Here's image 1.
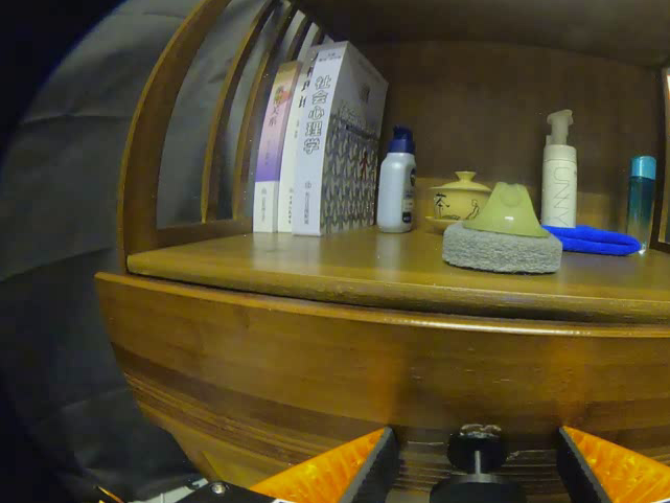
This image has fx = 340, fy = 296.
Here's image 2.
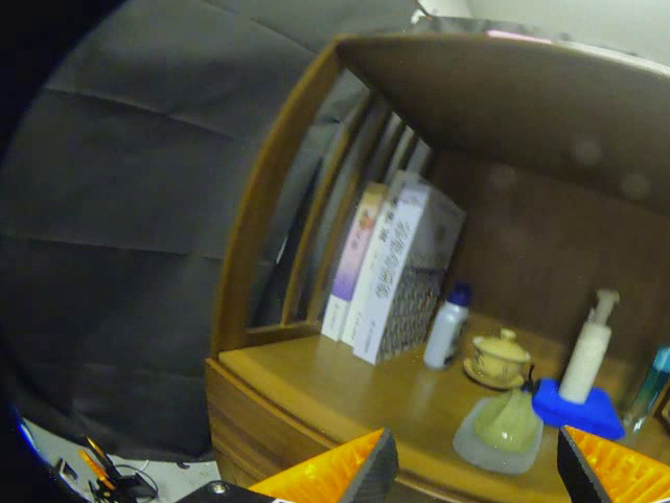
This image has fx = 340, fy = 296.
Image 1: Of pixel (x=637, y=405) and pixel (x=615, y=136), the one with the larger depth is pixel (x=615, y=136).
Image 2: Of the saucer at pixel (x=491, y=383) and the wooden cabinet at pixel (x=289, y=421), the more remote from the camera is the saucer.
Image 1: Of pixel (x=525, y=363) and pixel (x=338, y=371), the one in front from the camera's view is pixel (x=525, y=363).
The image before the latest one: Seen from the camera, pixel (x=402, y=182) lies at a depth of 0.37 m.
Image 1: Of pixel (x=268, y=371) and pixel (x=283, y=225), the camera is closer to pixel (x=268, y=371).
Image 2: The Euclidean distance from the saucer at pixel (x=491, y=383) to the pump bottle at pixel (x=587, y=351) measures 0.14 m.
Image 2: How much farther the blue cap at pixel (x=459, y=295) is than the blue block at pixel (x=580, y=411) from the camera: 0.13 m.
